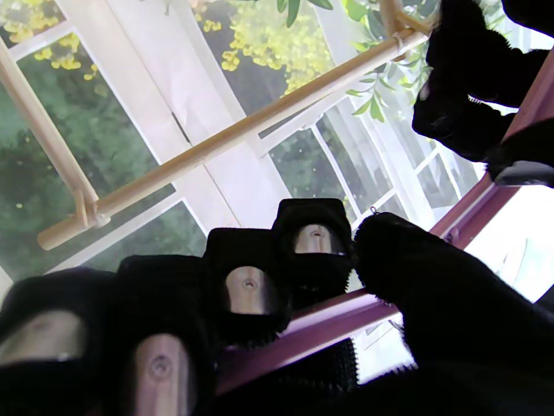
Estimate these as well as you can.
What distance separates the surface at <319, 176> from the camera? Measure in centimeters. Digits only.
51
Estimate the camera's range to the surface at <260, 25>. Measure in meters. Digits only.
0.44
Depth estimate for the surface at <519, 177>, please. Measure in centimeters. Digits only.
11
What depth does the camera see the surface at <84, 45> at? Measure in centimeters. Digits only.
34
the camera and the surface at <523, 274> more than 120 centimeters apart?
No.
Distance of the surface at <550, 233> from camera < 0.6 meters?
No.
